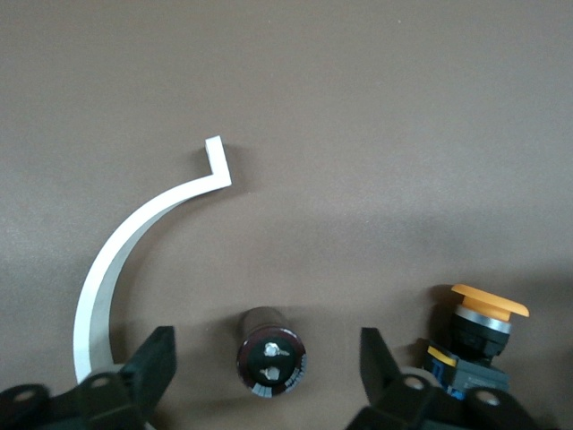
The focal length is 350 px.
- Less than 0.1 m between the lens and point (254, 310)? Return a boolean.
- False
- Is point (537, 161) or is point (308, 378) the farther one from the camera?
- Point (537, 161).
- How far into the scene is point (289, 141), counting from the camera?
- 0.199 m.
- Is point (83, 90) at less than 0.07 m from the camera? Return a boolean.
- False
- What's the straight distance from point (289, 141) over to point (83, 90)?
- 0.114 m.
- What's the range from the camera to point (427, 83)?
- 0.215 m.
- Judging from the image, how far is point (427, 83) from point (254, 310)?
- 0.172 m.
